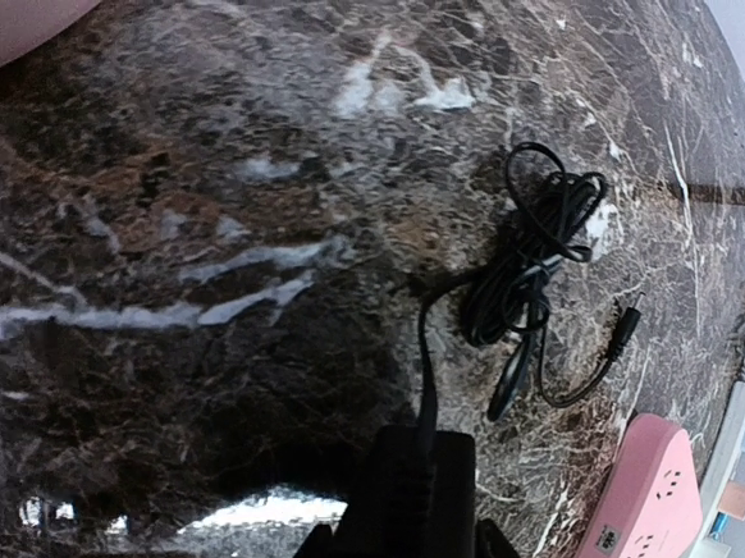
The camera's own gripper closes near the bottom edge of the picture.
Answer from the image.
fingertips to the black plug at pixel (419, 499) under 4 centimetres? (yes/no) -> Yes.
